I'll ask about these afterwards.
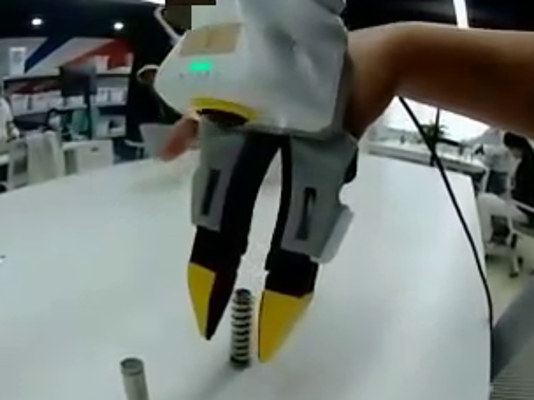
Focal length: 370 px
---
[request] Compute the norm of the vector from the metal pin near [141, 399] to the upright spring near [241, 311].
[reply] A string stretched from the metal pin near [141, 399] to the upright spring near [241, 311] would measure 9.5 cm.
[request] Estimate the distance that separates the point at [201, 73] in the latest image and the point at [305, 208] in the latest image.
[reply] The vector from the point at [201, 73] in the latest image to the point at [305, 208] in the latest image has a length of 8.4 cm.
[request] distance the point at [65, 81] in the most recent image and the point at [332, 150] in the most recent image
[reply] A straight line from the point at [65, 81] in the most recent image to the point at [332, 150] in the most recent image would be 422.8 cm long.
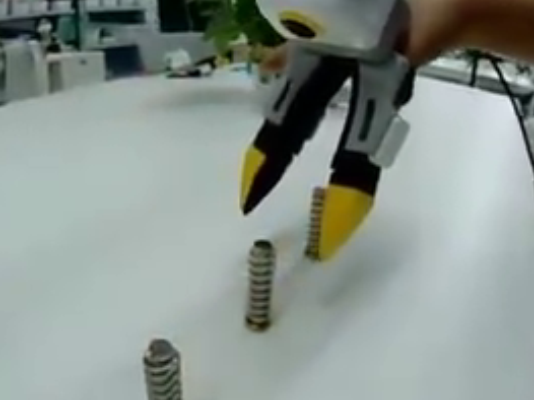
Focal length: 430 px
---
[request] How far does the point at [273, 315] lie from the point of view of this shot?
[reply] Looking through the camera, the point at [273, 315] is about 27.3 cm away.
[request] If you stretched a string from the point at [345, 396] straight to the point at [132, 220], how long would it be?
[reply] The point at [345, 396] and the point at [132, 220] are 26.1 cm apart.
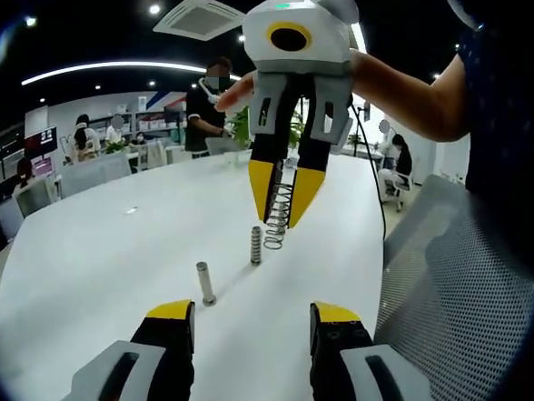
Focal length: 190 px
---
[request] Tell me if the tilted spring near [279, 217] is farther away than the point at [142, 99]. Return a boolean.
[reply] False
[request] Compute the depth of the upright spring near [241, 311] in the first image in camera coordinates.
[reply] The image puts the upright spring near [241, 311] in the first image at a depth of 23.8 cm.
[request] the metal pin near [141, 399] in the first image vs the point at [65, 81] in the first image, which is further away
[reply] Looking at the metal pin near [141, 399] in the first image and the point at [65, 81] in the first image, the one further back is the point at [65, 81] in the first image.
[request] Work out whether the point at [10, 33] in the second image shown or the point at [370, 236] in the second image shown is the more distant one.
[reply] Depth comparison of the point at [10, 33] in the second image shown and the point at [370, 236] in the second image shown: the farther is the point at [10, 33] in the second image shown.
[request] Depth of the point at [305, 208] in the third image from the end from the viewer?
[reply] From where the picture was taken, the point at [305, 208] in the third image from the end is about 18.4 cm away.
